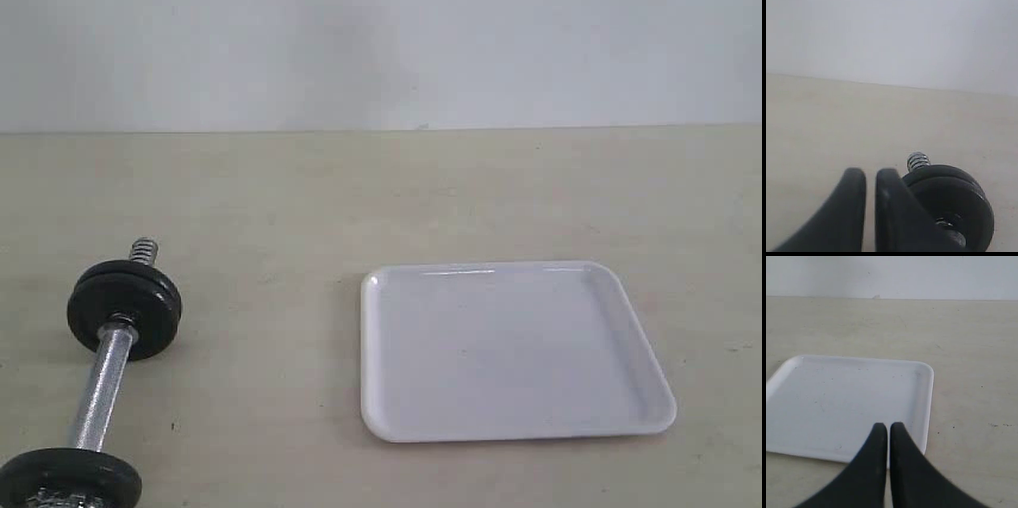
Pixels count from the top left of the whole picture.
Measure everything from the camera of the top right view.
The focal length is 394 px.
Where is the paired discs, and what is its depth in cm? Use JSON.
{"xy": [959, 200], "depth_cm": 28.2}
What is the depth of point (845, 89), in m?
0.634
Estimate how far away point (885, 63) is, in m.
0.648
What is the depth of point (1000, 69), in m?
0.644
